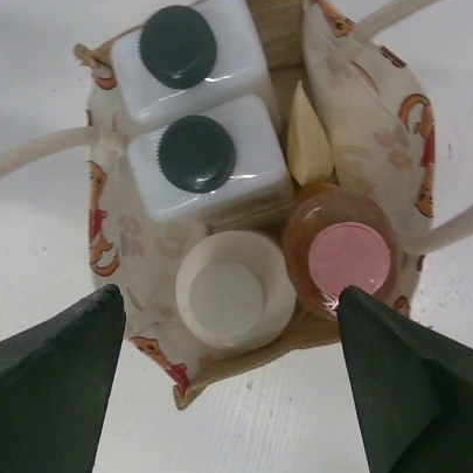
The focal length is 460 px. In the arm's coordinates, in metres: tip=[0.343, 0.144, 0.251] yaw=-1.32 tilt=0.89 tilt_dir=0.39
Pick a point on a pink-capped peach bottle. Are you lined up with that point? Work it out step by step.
Pink-capped peach bottle: pixel (339, 236)
Spot straight below the gripper: (258, 274)
Error right in the image ≈ 0.036 m
Error up in the image ≈ 0.019 m
Image right, in the arm's axes = (cos(yaw), sin(yaw)) = (cos(-1.32), sin(-1.32)) = (0.248, -0.969)
Image up, in the arm's axes = (-sin(yaw), cos(yaw)) = (0.969, 0.248)
Move = error right · image right + error up · image up = 0.036 · (0.248, -0.969) + 0.019 · (0.969, 0.248) = (0.027, -0.030) m
New position = tip + move = (0.343, 0.144) + (0.027, -0.030) = (0.370, 0.114) m
Distance to move = √(0.027² + (-0.030)²) = 0.040 m
Lined up (within 0.02 m)? 0.040 ≥ 0.02, so no
